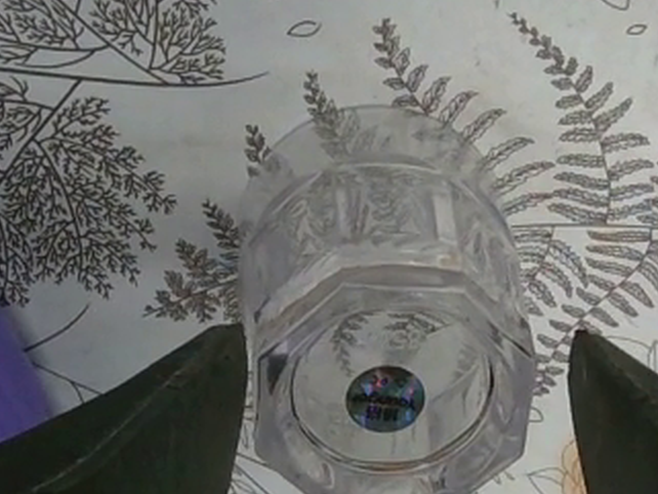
Q1. the point at [410, 142] further than 10 cm from cam
A1. Yes.

Q2. What is the Euclidean distance between the point at [68, 17] and the point at [410, 142]? (Unit: cm) A rough figure will do. Number only.
A2. 8

Q3. i need the depth for the point at [105, 50]
(Unit: cm) A rough figure will do. Number only.
A3. 18

Q4. Checking: how far is the point at [408, 343] from my camera right now? (Unit: cm) A rough figure will do. Number only.
A4. 13

Q5. Please verify whether the lens is less than 12 cm from the point at [439, 64].
A5. No.

Q6. Estimate depth: the point at [68, 17]. (Unit: cm) A rough figure will do. Number only.
A6. 17

Q7. depth from camera for the point at [343, 435]
(Unit: cm) A rough figure will do. Number only.
A7. 13

